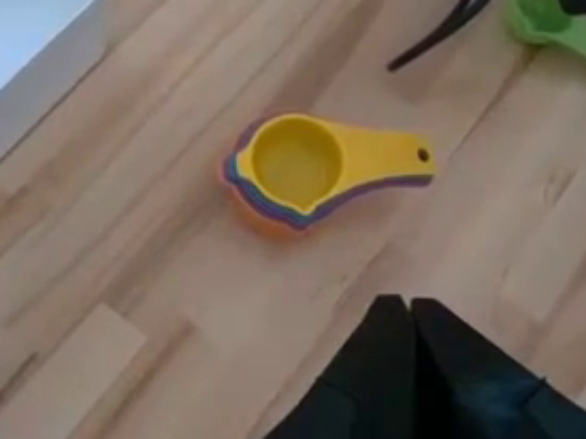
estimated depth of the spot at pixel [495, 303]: 517 millimetres
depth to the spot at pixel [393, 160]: 470 millimetres
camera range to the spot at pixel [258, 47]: 558 millimetres
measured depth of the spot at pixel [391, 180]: 470 millimetres
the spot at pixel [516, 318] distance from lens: 515 millimetres
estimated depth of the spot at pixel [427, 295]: 512 millimetres
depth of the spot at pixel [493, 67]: 578 millimetres
